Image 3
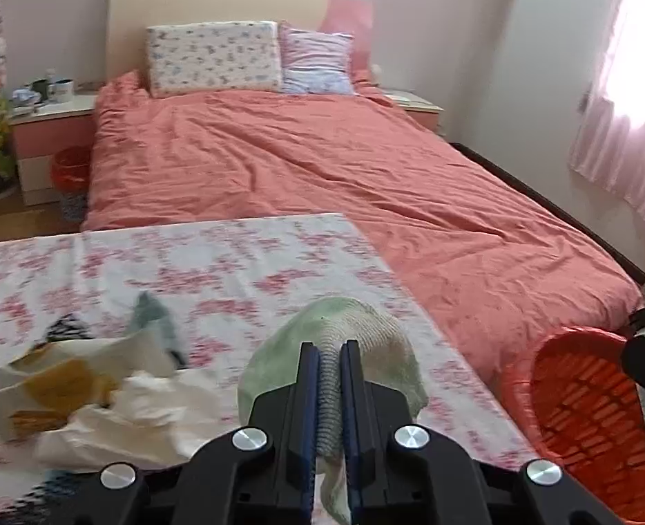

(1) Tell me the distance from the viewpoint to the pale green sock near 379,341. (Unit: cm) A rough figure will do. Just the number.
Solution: 12
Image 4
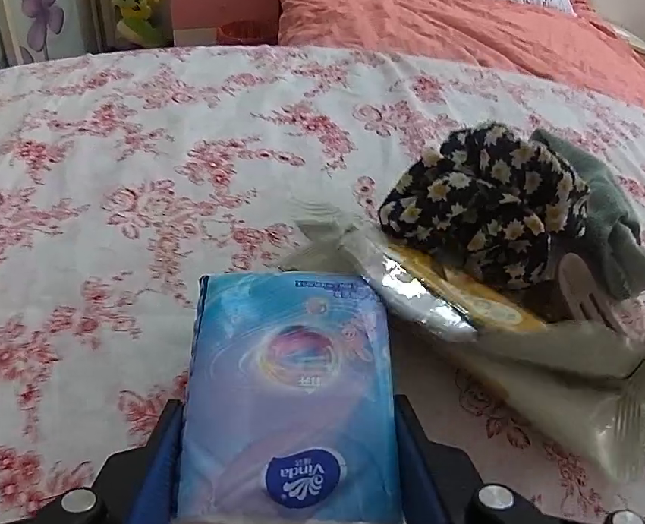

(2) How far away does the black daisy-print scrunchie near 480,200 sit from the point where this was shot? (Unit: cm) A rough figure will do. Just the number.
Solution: 17
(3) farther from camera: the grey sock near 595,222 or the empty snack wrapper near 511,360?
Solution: grey sock
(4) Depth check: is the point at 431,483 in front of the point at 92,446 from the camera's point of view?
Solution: Yep.
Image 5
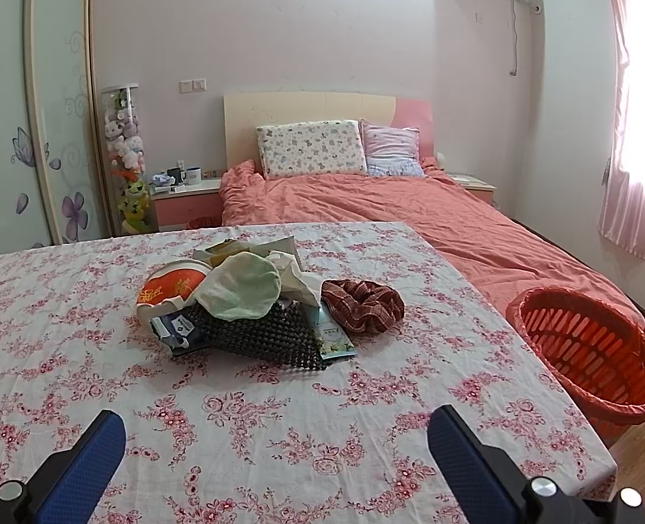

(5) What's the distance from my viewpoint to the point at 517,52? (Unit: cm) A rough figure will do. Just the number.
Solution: 259
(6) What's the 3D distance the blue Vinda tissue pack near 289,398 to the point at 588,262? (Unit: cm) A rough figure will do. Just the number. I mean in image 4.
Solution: 14
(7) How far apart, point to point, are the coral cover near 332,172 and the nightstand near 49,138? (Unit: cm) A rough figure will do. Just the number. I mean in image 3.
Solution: 134
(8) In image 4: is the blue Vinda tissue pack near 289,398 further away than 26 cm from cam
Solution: Nope.
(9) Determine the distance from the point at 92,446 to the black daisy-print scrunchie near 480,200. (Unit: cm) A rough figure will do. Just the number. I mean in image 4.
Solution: 16
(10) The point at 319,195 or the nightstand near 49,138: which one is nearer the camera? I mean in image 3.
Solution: point at 319,195
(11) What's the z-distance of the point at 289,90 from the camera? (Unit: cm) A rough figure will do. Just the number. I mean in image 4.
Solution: 29
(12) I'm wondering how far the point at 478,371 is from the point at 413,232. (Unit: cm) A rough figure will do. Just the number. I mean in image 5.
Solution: 39
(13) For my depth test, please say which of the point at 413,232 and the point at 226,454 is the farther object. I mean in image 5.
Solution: point at 413,232
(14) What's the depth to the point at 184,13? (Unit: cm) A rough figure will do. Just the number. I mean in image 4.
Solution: 165
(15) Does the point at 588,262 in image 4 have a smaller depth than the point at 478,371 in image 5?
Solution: Yep.
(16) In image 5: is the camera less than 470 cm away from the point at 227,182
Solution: Yep.
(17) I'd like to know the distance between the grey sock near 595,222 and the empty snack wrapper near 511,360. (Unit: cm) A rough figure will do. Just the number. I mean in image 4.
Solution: 9
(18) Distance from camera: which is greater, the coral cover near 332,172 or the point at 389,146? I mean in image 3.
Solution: point at 389,146
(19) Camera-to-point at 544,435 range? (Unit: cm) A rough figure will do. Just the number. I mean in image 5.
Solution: 25
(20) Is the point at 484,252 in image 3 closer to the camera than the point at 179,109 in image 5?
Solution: Yep.
